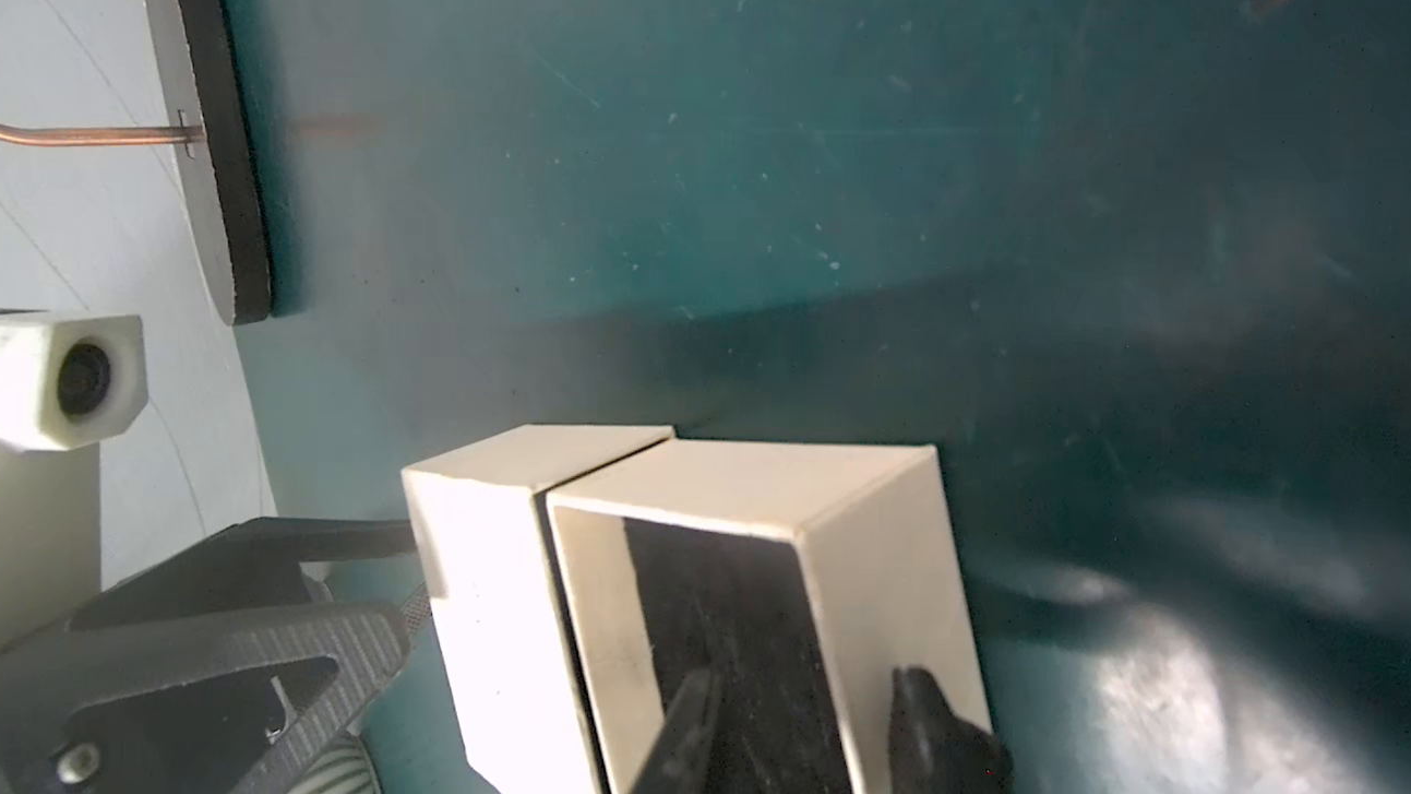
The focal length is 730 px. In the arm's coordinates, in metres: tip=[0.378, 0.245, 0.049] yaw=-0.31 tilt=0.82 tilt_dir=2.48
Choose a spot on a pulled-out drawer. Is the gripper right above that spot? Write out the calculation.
Pulled-out drawer: at (905, 566)
Going straight down, the gripper lands at: (843, 677)
Gap right in the picture ≈ 0.000 m
Gap up in the picture ≈ 0.010 m
Picture right, in the arm's axes = (cos(yaw), sin(yaw)) = (cos(-0.31), sin(-0.31)) = (0.952, -0.305)
Picture up, in the arm's axes = (-sin(yaw), cos(yaw)) = (0.305, 0.952)
Move = gap right · picture right + gap up · picture up = 0.000 · (0.952, -0.305) + 0.010 · (0.305, 0.952) = (0.003, 0.010) m
Goal = tip + move = (0.378, 0.245) + (0.003, 0.010) = (0.381, 0.255) m
Distance to move = √(0.003² + 0.010²) = 0.010 m
Lined up (within 0.02 m)? 0.010 < 0.02, so yes
